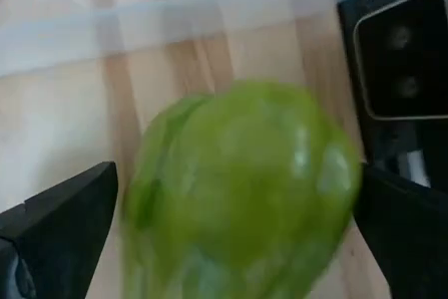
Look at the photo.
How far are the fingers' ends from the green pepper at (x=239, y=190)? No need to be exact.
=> 1 in
